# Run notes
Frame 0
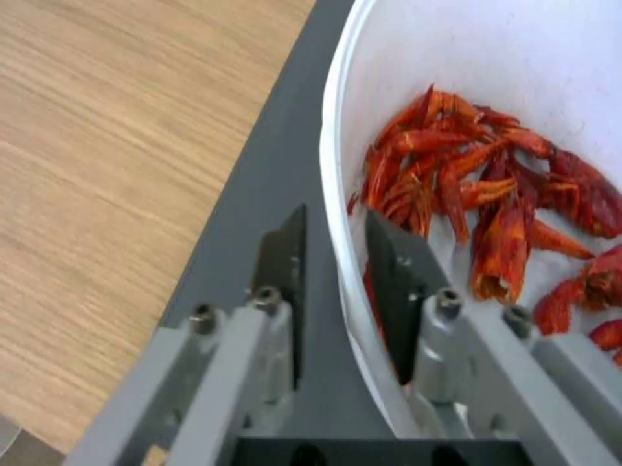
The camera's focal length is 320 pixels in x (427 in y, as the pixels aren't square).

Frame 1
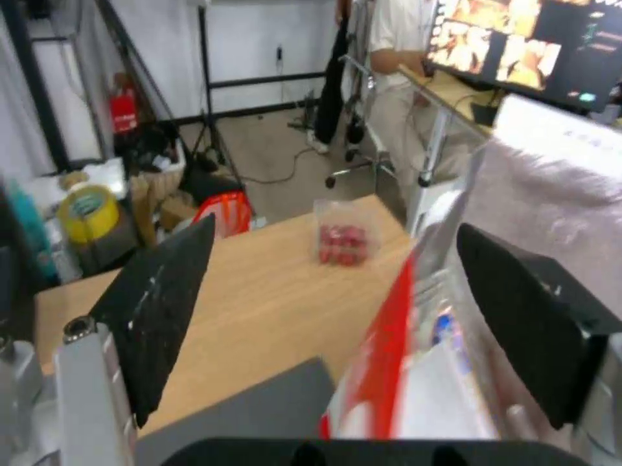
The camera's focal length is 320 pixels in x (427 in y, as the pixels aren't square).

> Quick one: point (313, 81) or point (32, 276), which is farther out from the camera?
point (313, 81)
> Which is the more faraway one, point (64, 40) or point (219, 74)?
point (219, 74)
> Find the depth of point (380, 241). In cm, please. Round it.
approx. 66 cm
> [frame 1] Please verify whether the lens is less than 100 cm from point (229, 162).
no
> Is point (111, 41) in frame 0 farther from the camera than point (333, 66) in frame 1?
no
